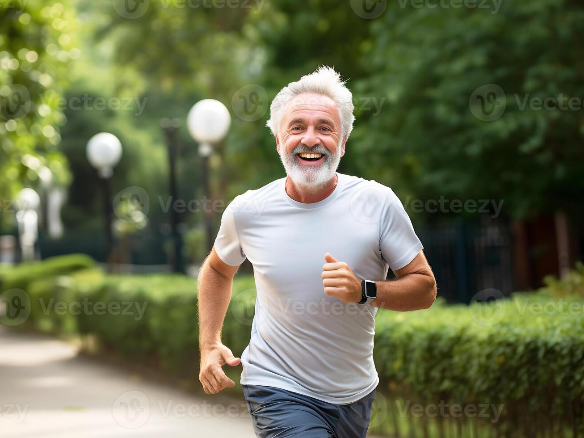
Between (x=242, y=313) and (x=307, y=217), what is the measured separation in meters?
5.90

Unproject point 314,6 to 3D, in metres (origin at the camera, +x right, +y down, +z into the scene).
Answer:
(0.57, -5.42, 21.06)

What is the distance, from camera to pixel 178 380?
36.1 feet

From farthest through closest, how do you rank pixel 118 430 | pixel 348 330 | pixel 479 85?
pixel 479 85
pixel 118 430
pixel 348 330

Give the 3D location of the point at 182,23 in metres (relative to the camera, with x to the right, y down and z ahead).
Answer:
(-3.31, -5.90, 24.83)

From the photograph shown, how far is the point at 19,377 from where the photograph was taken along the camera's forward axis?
11900 mm

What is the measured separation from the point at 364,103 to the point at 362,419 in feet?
40.8

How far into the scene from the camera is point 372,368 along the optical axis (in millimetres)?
3497

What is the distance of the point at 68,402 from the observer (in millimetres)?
9785

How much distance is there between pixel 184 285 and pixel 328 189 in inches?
332

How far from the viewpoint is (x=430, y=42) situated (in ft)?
46.4

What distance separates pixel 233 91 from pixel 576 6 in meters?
16.6

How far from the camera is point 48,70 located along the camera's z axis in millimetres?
14349

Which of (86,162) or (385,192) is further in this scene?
(86,162)

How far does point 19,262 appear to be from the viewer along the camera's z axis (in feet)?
81.9

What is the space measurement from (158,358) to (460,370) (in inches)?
254

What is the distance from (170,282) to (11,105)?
4279mm

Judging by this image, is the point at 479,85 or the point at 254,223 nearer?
the point at 254,223

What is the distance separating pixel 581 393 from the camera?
550 centimetres

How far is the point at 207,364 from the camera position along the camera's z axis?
346 centimetres

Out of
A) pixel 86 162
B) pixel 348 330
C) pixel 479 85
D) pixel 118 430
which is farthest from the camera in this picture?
pixel 86 162

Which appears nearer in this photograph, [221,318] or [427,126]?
[221,318]

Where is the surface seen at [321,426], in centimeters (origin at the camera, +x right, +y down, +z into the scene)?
(11, 81, 322)
